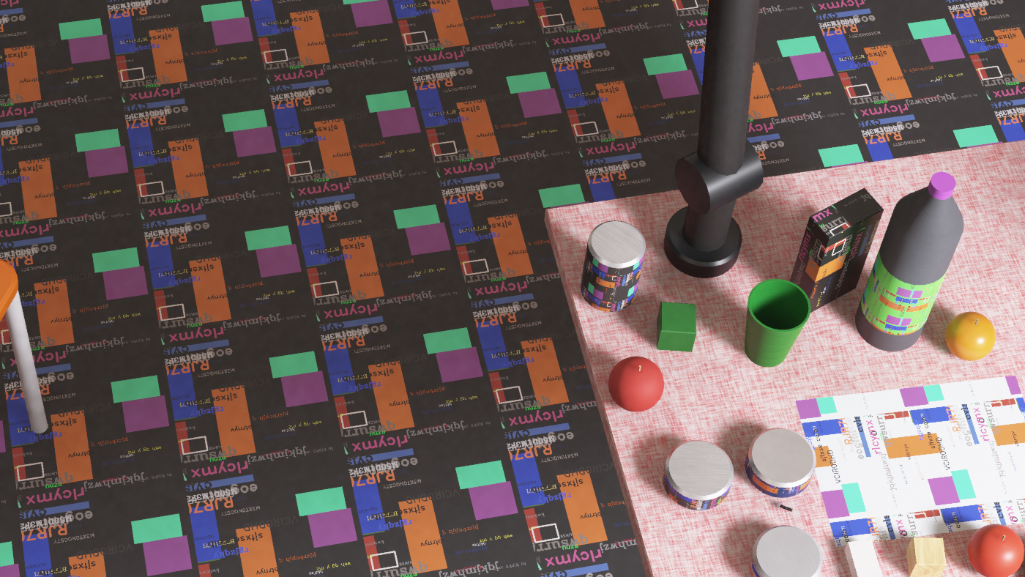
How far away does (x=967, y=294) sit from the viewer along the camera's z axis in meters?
2.866

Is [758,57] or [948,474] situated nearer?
[948,474]

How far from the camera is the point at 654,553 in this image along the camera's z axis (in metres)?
2.618

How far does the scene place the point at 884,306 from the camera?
2.735 metres

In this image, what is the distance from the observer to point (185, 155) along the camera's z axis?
4064mm

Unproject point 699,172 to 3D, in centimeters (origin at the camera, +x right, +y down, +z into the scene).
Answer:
(23.4, -14.5, 269.3)

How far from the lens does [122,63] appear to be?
4179mm

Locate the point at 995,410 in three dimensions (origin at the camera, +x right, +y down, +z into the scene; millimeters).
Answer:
(621, 157, 2767)

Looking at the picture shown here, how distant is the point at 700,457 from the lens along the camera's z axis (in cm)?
265.8

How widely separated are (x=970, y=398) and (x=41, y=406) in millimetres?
1643

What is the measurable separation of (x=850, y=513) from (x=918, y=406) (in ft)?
0.618

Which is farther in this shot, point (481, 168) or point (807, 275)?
point (481, 168)

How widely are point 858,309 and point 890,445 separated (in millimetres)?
195

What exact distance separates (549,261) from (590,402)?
308mm

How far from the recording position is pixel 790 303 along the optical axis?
275.2 centimetres

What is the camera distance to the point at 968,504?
2.686 metres

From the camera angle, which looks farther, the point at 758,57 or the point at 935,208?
the point at 758,57
